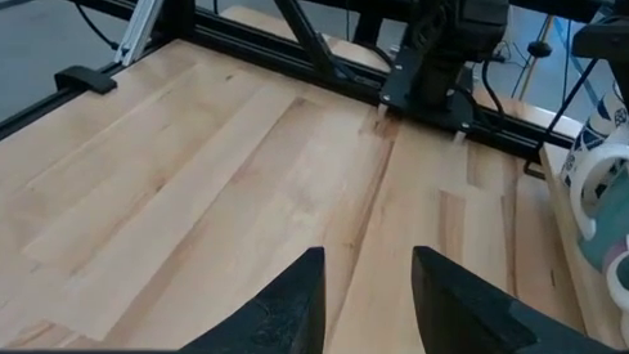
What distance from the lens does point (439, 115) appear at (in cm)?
54.1

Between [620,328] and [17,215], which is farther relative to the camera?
[17,215]

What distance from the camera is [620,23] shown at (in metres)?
0.27

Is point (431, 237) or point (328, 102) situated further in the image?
point (328, 102)

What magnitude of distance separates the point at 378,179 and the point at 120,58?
13.91 inches

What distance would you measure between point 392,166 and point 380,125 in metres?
0.08

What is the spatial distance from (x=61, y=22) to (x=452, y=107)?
206.3 centimetres

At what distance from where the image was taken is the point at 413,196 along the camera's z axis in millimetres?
440

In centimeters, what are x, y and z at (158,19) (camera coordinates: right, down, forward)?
(-21.1, -21.3, 58.0)

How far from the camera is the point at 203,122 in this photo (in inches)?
18.34

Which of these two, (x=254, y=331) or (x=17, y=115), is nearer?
(x=254, y=331)

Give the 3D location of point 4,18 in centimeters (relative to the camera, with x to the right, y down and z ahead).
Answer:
(-136.2, -69.5, 190.0)

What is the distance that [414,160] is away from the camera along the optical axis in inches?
19.33

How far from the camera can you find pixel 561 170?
1.441 ft

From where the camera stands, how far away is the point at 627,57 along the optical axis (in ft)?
0.88

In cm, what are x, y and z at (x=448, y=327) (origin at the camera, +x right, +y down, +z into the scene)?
(2.6, 2.9, 7.9)

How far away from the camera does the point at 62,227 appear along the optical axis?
329 millimetres

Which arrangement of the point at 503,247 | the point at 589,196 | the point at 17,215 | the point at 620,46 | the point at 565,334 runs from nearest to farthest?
1. the point at 565,334
2. the point at 620,46
3. the point at 17,215
4. the point at 589,196
5. the point at 503,247

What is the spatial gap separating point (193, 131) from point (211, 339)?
1.351 ft

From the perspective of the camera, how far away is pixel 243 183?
40.4 centimetres

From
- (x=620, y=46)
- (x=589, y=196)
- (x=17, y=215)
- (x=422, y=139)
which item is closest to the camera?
(x=620, y=46)

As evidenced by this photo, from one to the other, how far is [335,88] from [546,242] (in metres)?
0.33

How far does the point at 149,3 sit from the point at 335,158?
0.31m
